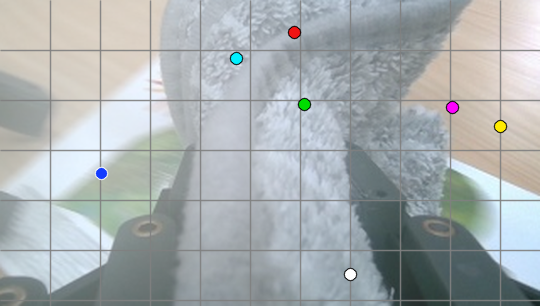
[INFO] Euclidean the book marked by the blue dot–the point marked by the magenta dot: 16.3 cm
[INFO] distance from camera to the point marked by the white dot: 6.8 cm
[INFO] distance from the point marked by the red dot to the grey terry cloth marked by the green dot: 1.8 cm
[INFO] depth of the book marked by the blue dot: 14.1 cm
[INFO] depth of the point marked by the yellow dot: 17.8 cm
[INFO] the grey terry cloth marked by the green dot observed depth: 8.8 cm
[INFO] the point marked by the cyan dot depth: 9.3 cm
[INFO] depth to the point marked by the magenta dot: 18.3 cm
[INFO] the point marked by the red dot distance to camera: 9.1 cm
